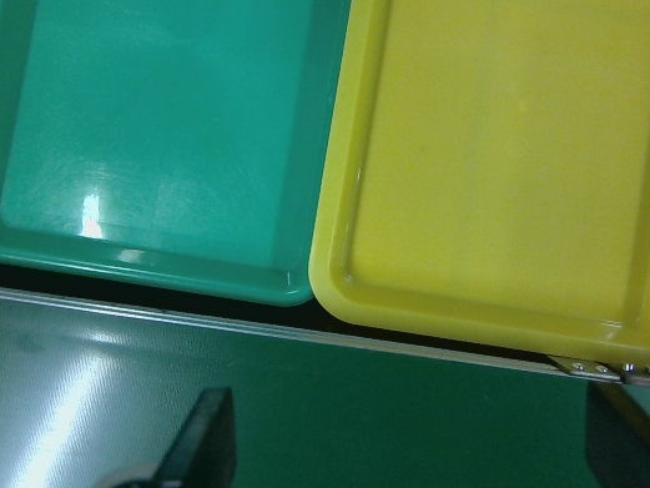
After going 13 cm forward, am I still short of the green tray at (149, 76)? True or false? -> true
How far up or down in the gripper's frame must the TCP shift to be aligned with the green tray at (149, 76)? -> up by 10.8 cm
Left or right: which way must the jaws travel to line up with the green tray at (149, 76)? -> left
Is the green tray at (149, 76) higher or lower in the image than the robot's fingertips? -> higher
